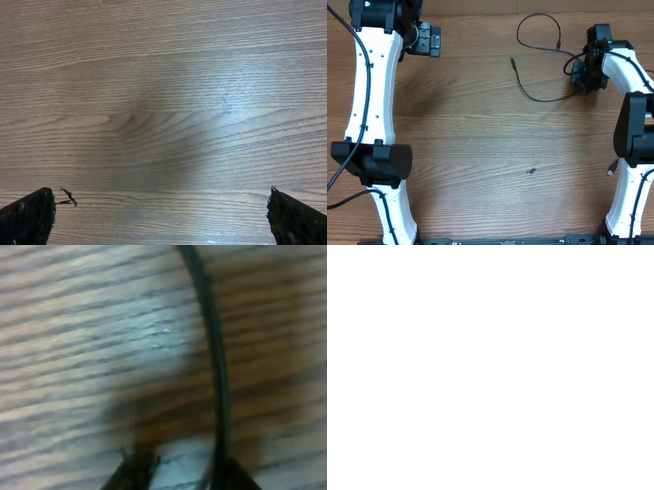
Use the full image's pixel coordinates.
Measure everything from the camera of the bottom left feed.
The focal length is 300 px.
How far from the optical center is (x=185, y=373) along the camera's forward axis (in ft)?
0.30

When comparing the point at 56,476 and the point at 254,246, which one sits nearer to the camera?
the point at 254,246

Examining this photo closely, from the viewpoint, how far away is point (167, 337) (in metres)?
0.09

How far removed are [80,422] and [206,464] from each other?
0.147ft

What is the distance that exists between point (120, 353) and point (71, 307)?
0.02 metres

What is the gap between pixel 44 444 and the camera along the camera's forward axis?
106 millimetres

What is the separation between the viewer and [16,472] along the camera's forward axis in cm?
11.1

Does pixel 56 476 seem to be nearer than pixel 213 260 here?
No

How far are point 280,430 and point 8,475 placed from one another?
0.319 feet

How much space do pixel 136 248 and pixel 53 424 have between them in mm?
64

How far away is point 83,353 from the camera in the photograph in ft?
0.31

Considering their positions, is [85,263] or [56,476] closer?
[85,263]

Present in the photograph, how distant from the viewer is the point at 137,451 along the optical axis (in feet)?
0.33

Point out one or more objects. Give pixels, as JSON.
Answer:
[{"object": "cables", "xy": [216, 356]}]

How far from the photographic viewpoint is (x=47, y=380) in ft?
0.33

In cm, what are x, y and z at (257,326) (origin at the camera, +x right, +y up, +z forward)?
(2.8, 1.2, 8.5)

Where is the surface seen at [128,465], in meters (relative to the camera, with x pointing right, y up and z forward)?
(-0.012, -0.033, 0.102)

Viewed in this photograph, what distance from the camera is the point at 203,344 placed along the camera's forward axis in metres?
0.09
